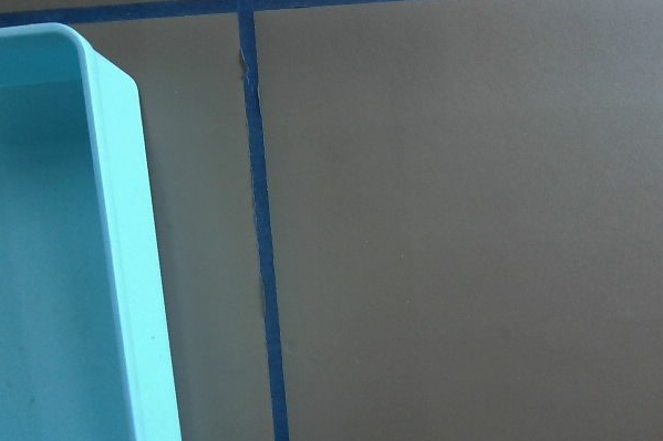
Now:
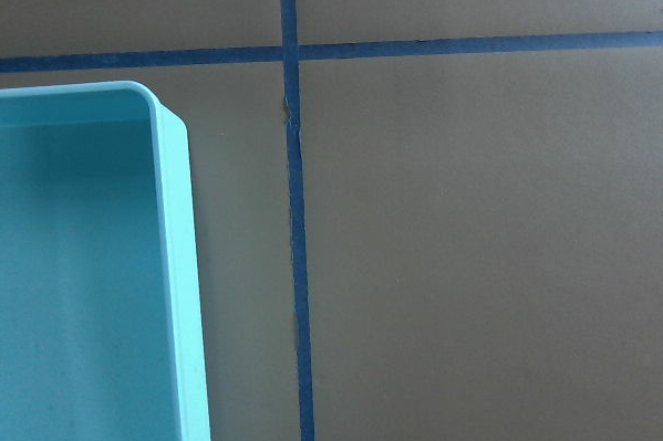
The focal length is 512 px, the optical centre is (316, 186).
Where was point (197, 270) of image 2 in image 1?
[156, 236]
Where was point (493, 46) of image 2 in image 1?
out of view
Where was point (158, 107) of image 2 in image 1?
[90, 53]
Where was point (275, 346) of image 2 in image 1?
[241, 313]
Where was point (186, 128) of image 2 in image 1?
[136, 86]
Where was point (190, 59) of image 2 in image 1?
[139, 13]
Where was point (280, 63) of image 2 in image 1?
[234, 15]
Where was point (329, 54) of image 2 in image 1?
[286, 4]
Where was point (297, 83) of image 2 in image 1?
[253, 35]
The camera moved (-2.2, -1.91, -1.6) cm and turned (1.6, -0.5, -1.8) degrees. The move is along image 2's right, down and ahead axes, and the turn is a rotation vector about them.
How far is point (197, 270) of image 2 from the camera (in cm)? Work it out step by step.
Same point in image 1: (156, 236)
Lens distortion: small
Corrected for the turn = (156, 236) rotated by (-1.6, 0.5, 1.8) degrees = (159, 245)
Shift in x = 159 - 197 = -38 px
Pixels from centre = 159 - 316 = -157 px
Depth = (focal length * move right - pixels from centre * move ahead) / shift = (512 * (-2.2) - (-157) * (-1.6)) / (-38) = (-1126.4 - 251.2) / (-38) = -1377.6 / (-38) = 36.3 cm
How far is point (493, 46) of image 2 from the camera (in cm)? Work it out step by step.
Same point in image 1: out of view, so can't triangulate
Depth by eye ~ 35.2 cm
